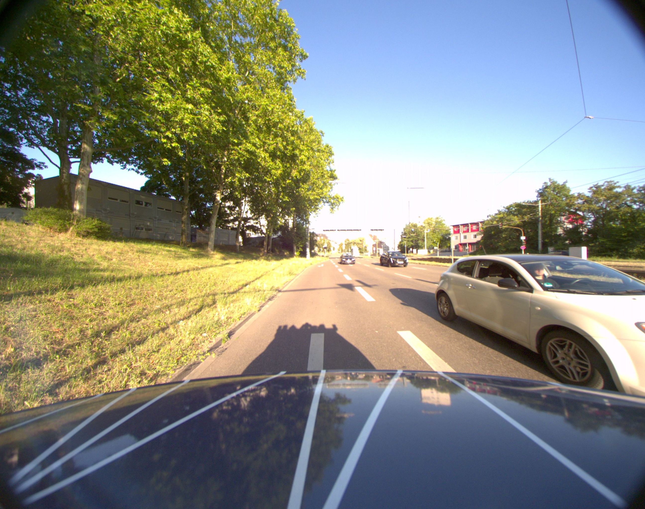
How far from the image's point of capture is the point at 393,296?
857 cm

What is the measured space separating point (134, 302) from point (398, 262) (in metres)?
20.6

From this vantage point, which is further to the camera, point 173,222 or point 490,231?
point 490,231

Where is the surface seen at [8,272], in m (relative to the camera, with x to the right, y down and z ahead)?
(-7.79, 0.37, 5.60)

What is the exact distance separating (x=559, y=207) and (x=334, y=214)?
43.5 metres

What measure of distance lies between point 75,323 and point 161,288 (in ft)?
11.1

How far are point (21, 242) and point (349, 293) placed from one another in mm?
11977

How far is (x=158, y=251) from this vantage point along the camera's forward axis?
541 inches

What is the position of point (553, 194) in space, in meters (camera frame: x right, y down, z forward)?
(43.30, -11.79, 42.62)

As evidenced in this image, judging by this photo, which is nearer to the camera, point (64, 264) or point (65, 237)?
point (64, 264)

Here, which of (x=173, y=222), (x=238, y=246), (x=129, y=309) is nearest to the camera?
(x=129, y=309)

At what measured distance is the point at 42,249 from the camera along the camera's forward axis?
7868mm

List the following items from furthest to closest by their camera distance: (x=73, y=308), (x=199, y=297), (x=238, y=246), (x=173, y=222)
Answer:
1. (x=238, y=246)
2. (x=173, y=222)
3. (x=199, y=297)
4. (x=73, y=308)

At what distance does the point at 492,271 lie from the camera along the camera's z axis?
393 cm

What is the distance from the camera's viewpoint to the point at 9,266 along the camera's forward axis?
6.15m

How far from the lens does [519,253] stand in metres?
46.3

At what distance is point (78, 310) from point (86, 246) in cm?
762

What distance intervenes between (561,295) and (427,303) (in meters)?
3.63

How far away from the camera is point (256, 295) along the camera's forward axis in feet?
28.5

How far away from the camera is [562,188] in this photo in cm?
4166

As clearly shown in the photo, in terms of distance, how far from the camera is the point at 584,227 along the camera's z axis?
3849 cm

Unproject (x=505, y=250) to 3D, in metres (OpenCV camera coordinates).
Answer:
(40.02, -1.50, 49.98)

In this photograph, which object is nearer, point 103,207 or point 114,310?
point 114,310
